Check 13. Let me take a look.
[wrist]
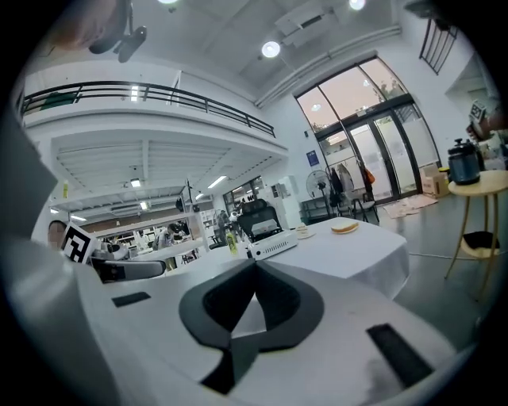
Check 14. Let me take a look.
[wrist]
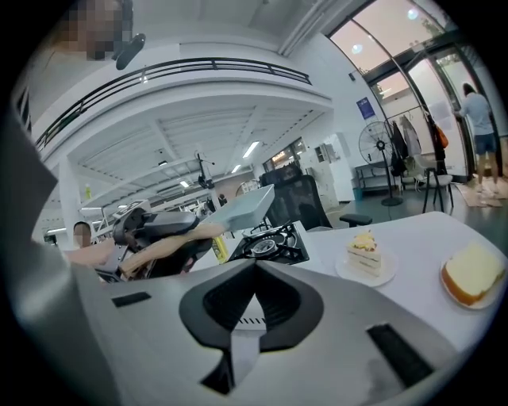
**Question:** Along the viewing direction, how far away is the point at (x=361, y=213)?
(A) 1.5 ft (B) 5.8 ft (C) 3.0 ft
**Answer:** (B) 5.8 ft

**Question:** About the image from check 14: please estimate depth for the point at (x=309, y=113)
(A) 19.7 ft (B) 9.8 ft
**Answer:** (B) 9.8 ft

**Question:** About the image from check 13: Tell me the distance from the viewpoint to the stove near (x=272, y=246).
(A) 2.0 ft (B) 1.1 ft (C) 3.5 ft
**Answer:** (A) 2.0 ft

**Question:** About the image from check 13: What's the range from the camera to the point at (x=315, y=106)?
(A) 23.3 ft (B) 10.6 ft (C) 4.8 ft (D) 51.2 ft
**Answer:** (B) 10.6 ft

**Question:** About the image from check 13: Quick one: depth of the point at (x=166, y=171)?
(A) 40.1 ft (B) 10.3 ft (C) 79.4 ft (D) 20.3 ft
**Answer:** (B) 10.3 ft

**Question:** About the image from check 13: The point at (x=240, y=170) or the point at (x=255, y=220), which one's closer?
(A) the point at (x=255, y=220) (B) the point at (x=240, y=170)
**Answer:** (A) the point at (x=255, y=220)

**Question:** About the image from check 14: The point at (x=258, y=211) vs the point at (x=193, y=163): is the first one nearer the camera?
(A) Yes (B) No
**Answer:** (A) Yes

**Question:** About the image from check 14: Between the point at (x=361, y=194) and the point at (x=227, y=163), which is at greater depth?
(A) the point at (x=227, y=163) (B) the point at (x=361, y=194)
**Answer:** (A) the point at (x=227, y=163)

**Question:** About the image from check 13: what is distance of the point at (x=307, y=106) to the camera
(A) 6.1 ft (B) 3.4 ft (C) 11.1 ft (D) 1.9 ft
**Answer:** (C) 11.1 ft

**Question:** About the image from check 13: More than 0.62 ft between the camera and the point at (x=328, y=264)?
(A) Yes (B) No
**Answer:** (A) Yes

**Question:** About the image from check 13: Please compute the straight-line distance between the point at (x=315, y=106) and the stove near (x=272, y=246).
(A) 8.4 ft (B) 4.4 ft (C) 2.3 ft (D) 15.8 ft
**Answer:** (D) 15.8 ft

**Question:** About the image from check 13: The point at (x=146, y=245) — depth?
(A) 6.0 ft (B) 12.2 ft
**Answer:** (B) 12.2 ft

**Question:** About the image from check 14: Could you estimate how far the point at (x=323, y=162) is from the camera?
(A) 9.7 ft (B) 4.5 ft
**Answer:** (A) 9.7 ft

